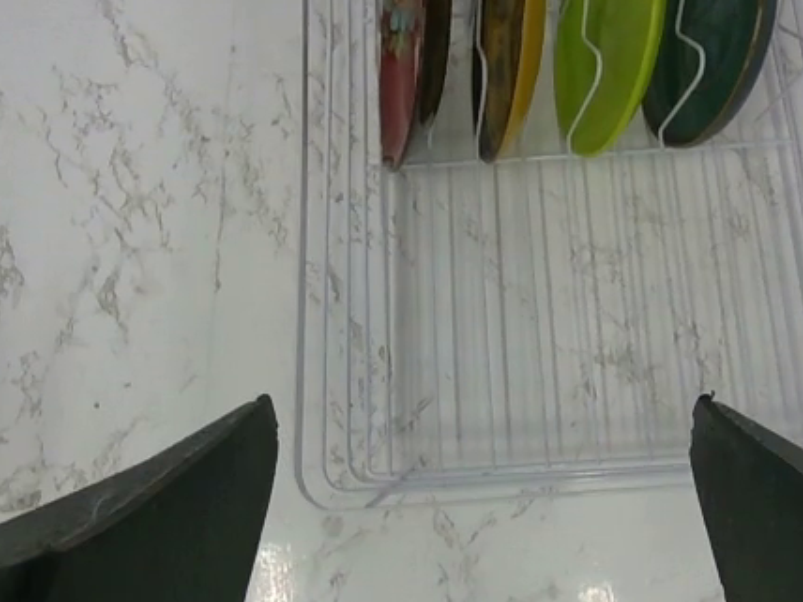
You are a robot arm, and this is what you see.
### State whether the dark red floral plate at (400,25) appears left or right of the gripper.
left

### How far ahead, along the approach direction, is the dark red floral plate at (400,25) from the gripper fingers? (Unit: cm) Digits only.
30.5

